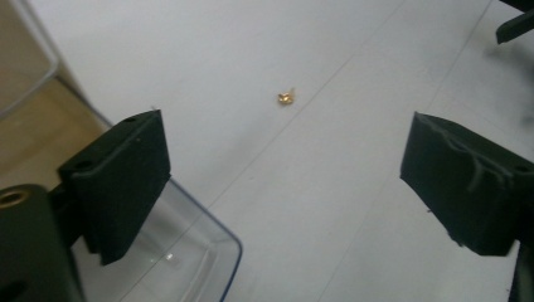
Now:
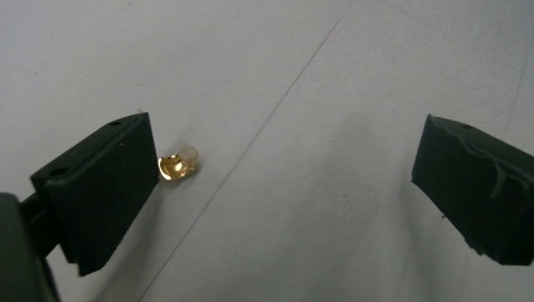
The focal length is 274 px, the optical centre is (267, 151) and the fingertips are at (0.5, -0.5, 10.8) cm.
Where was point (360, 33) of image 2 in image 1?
[365, 65]
